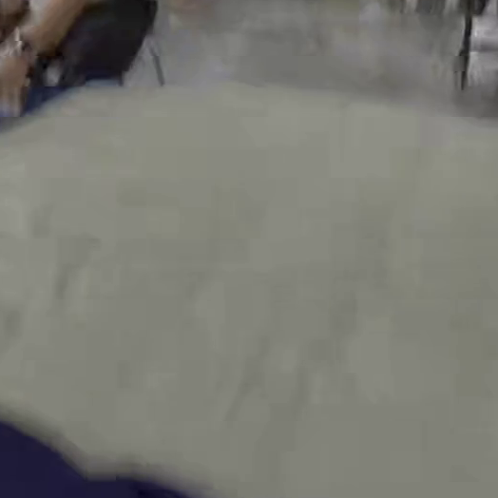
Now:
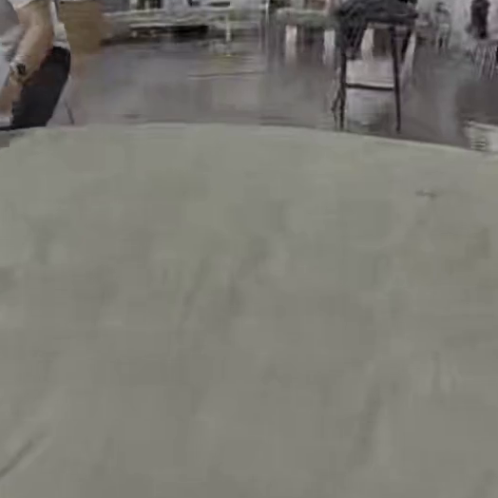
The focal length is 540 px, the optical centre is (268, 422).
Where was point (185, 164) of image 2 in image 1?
[273, 155]
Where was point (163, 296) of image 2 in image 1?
[210, 388]
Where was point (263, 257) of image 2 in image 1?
[355, 327]
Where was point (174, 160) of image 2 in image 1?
[260, 146]
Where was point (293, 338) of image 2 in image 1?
[377, 494]
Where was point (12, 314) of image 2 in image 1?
[17, 391]
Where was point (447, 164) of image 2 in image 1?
out of view
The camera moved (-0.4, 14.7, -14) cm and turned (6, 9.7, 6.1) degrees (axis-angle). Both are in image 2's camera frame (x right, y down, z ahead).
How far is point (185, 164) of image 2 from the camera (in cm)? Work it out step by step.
In image 1: (273, 155)
Lens distortion: too large to triangulate
Depth ≈ 79.7 cm
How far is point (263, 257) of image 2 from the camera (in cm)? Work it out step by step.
In image 1: (355, 327)
Lens distortion: too large to triangulate
Depth ≈ 57.3 cm
